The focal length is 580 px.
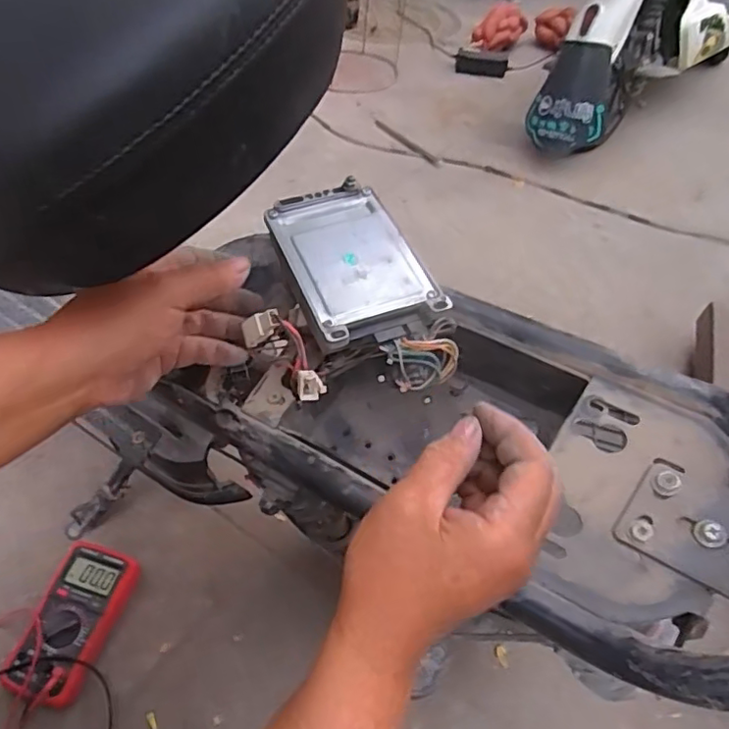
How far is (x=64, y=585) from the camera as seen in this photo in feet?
2.16

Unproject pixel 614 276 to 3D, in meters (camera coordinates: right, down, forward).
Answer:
(0.526, -0.180, 1.353)

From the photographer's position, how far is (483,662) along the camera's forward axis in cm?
72.8

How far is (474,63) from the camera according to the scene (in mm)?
2200

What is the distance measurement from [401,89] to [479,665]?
1.86 metres

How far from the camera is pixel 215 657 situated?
0.68 meters

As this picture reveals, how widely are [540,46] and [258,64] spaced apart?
2580mm

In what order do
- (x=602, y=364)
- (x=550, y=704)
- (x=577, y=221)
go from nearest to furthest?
(x=602, y=364) → (x=550, y=704) → (x=577, y=221)

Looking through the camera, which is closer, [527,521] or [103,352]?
[527,521]

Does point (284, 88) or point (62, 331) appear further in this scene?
point (62, 331)

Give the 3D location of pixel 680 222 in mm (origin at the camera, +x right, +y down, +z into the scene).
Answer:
(788, -350, 1637)

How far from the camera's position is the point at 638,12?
63.17 inches

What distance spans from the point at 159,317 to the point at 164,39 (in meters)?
0.15

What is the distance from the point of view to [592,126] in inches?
63.14

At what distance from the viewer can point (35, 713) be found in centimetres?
59.0

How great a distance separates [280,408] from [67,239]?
0.667 feet

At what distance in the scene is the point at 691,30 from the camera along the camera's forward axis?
1.81m

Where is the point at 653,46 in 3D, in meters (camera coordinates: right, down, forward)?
(0.711, -0.790, 1.655)

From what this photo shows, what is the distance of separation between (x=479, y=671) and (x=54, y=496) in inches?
25.51

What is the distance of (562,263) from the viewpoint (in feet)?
4.53

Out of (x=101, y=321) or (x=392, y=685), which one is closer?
(x=392, y=685)

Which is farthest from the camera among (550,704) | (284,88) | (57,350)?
(550,704)

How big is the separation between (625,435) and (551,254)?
1.13 metres
